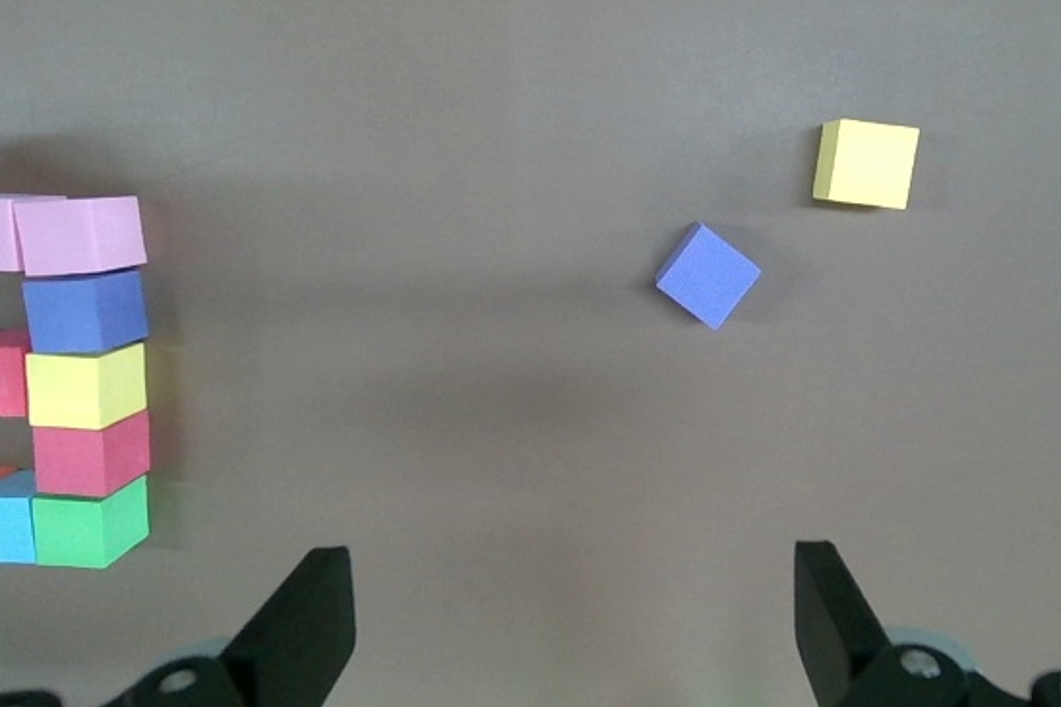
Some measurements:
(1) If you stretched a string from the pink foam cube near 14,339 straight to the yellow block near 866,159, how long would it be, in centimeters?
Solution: 72.7 cm
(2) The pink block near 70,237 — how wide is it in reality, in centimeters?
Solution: 5.9 cm
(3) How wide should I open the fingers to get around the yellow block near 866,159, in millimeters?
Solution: 72 mm
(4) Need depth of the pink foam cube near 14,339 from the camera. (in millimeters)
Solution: 640 mm
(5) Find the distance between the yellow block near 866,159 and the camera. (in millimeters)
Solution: 568 mm
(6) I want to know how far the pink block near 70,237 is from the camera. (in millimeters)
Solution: 596 mm
